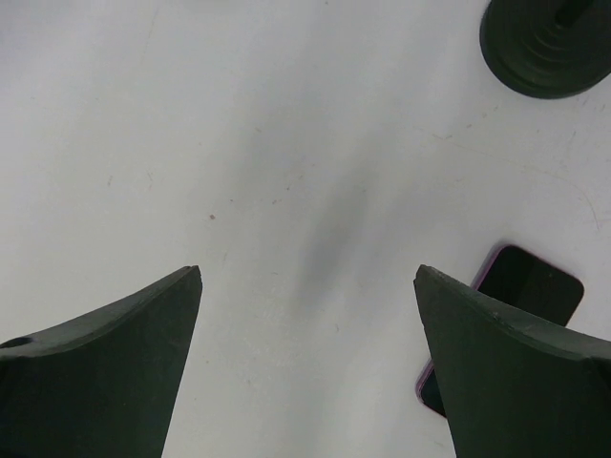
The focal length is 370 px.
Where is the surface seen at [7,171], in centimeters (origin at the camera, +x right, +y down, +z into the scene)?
(-28.9, -5.8, 35.2)

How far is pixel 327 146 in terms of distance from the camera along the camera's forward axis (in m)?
0.324

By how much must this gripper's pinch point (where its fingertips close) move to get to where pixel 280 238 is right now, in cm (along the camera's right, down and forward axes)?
(-2.4, -1.1, 17.3)

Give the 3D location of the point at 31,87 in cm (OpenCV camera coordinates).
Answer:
(-26.8, -14.0, 35.6)

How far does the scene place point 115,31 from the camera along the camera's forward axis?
352mm

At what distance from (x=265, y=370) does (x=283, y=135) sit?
0.203m

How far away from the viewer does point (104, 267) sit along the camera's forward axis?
1.102 ft

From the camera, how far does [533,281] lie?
0.293m

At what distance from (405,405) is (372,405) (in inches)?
1.03

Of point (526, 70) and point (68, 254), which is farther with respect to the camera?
point (68, 254)

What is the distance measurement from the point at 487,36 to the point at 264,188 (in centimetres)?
22.7

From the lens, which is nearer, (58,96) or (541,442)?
(541,442)

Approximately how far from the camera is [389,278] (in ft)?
1.020

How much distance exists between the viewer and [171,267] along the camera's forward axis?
330 millimetres

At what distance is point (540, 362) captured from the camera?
6.9 centimetres

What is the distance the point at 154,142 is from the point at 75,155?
0.256 ft

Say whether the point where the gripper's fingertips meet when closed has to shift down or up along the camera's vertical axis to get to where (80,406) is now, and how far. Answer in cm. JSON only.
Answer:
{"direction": "down", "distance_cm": 1.8}

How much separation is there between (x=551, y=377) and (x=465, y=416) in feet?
0.147

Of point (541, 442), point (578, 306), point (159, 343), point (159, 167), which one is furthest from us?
point (159, 167)

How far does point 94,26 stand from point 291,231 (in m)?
0.277

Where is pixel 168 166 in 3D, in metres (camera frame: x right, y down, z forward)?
(-0.128, -0.059, 0.337)

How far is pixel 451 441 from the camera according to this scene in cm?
29.7

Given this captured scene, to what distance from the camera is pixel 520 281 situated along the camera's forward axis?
294mm

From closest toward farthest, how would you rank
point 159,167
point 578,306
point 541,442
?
point 541,442, point 578,306, point 159,167

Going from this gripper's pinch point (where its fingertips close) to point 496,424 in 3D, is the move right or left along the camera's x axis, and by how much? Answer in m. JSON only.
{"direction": "right", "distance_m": 0.045}

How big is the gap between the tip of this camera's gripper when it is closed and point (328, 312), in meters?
0.173
